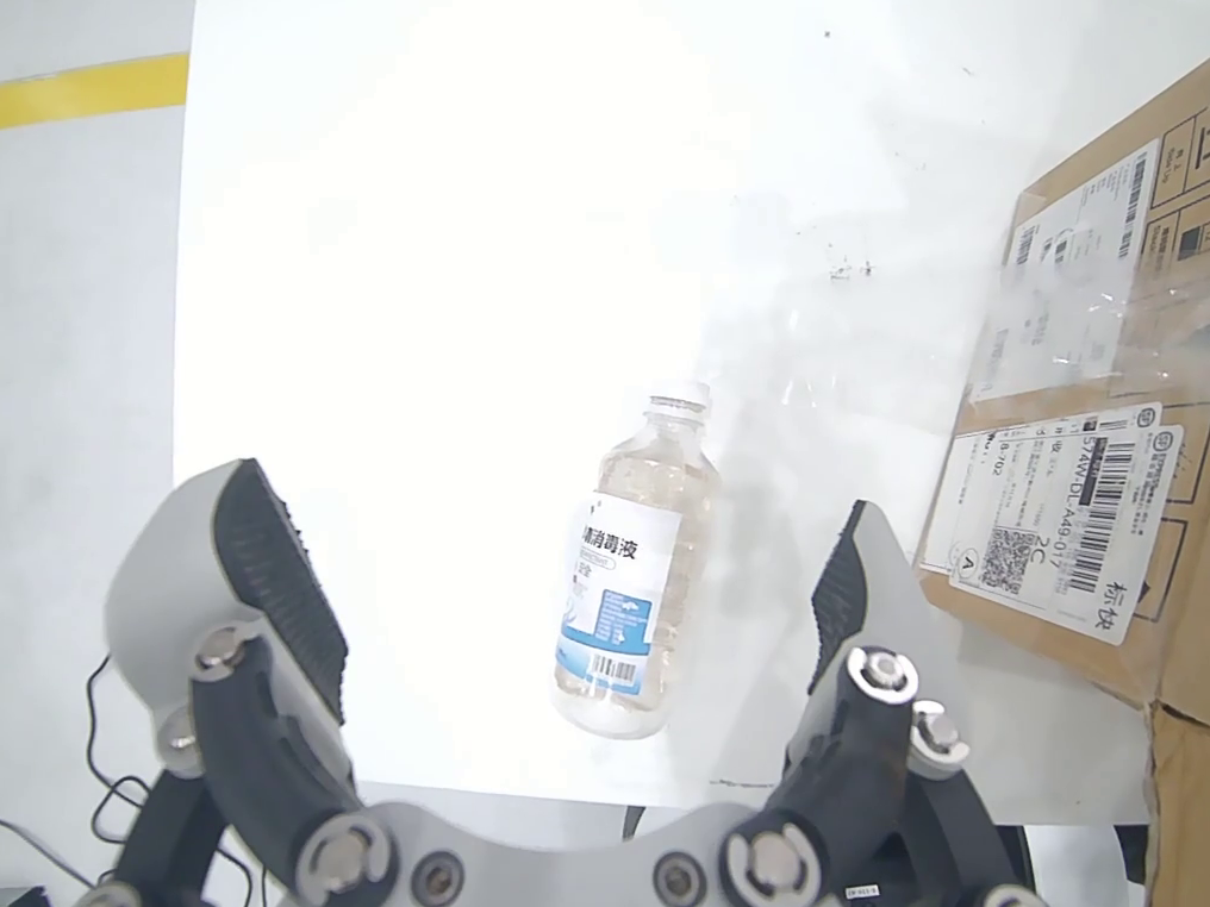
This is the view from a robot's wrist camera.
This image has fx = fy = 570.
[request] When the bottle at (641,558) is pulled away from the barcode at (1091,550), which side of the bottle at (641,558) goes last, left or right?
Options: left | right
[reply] right
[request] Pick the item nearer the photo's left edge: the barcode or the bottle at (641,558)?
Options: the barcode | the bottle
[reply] the bottle
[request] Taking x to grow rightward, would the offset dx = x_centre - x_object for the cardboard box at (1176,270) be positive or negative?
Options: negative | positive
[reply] negative
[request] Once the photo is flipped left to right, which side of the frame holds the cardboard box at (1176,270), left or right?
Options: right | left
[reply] left
